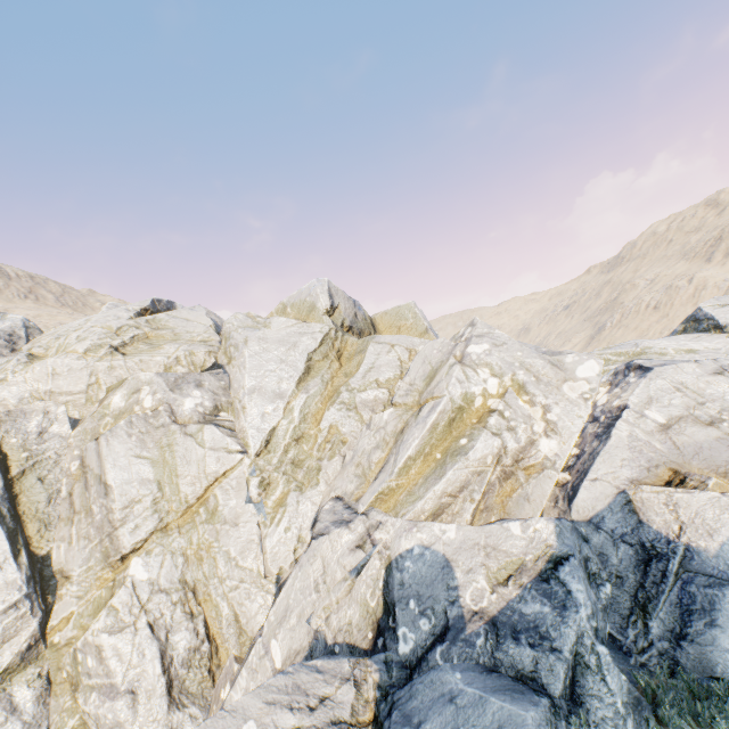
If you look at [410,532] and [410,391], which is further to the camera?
[410,391]

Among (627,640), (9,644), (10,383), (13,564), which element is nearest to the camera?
(627,640)

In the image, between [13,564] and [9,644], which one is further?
[13,564]

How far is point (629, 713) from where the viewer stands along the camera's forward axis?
17.0ft

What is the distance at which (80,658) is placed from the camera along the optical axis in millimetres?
12805

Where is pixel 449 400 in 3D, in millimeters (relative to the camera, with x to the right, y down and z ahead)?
(2554, 1080, 10969)

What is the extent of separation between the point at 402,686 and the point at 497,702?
1728 mm

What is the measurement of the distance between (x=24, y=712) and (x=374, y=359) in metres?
17.9

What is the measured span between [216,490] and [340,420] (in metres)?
5.45

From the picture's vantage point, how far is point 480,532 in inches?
319

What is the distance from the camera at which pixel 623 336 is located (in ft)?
224

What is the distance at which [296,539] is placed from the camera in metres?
12.6

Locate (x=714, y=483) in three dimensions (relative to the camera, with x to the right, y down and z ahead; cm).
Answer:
(721, 245, 750)

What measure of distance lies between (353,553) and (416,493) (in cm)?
226

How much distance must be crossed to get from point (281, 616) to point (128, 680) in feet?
21.3

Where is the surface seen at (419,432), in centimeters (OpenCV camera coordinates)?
(166, 203, 1094)

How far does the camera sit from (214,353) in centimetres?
2027

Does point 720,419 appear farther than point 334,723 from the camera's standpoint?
Yes

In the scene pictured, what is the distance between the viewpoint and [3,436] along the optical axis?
17.1 m

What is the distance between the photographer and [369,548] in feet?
31.1

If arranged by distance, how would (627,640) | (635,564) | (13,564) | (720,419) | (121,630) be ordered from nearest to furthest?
(627,640), (635,564), (720,419), (121,630), (13,564)

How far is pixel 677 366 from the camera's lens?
972 centimetres

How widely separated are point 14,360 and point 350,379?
56.4 ft
